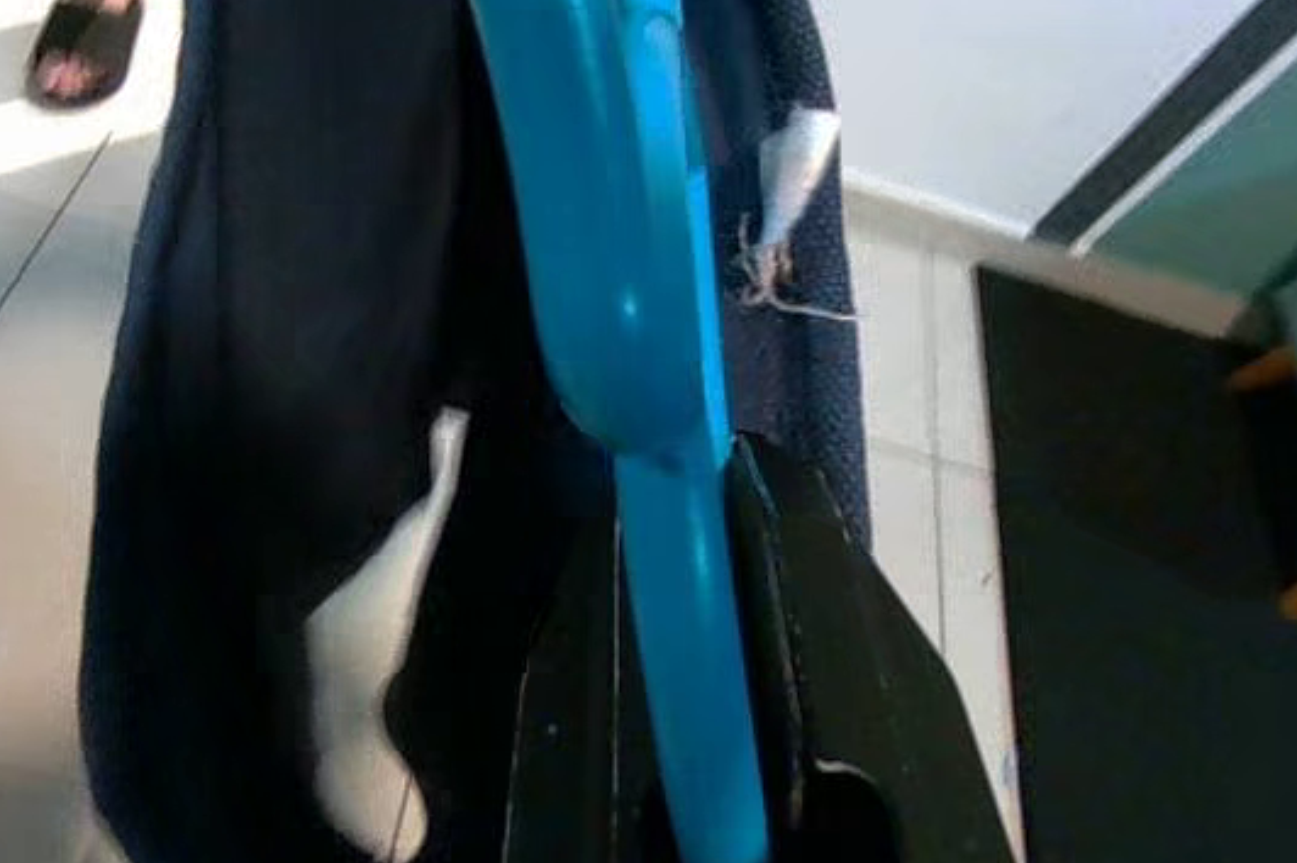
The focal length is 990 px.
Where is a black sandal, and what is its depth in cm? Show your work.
Pixel: (96, 35)
Edges: (68, 108), (93, 6)
Apparent size = sqrt((93 - 68)**2 + (108 - 6)**2) = 105 px
Real size ~ 12.2 cm
Distance from the camera = focal length * real size / apparent size = 990 * 12.2 / 105 = 115.0 cm
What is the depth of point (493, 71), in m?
0.06
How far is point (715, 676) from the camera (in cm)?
6.5
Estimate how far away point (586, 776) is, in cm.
6.4
